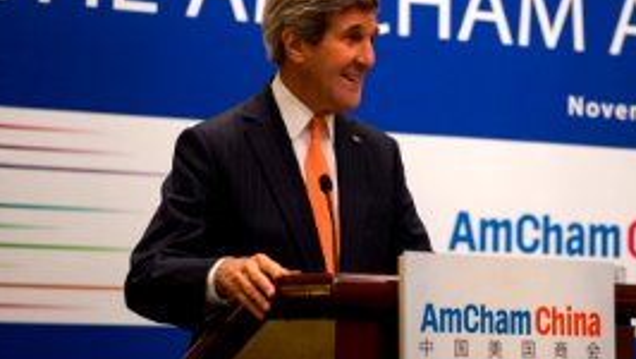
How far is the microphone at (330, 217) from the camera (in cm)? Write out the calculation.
Edge pixels: (325, 175), (335, 273)
True size parallel to the image plane ≈ 15.4 cm
Size in pixels = √((335 − 325)² + (273 − 175)²) = 99 px
Focal length ≈ 1580 px
Depth = focal length × true size / size in pixels = 1580 × 15.4 / 99 = 245.8 cm
